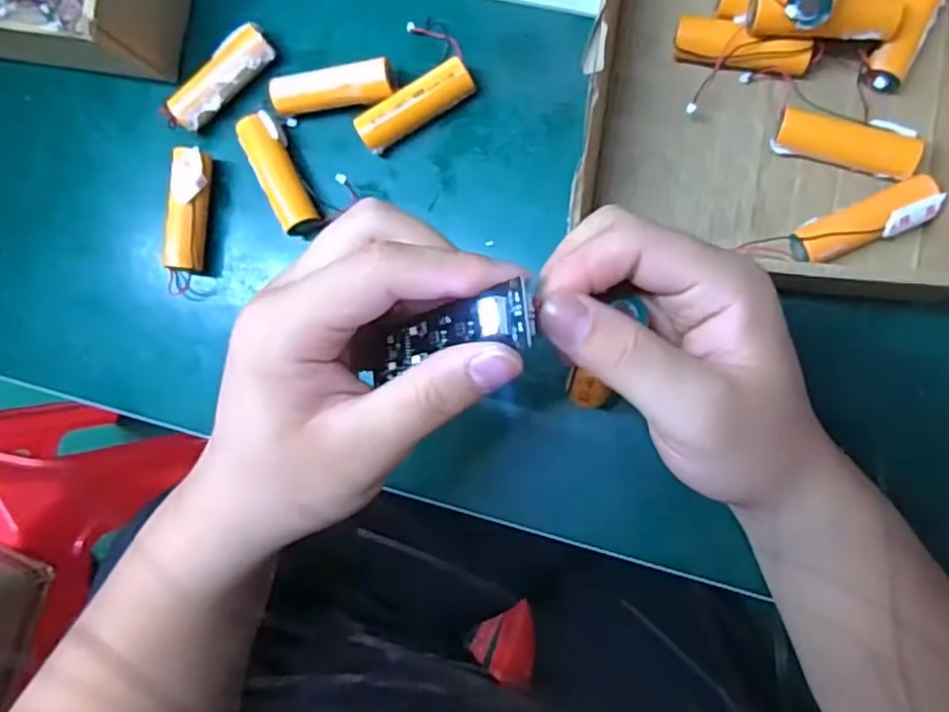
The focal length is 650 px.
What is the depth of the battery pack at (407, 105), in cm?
37.5
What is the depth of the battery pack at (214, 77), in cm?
38.8
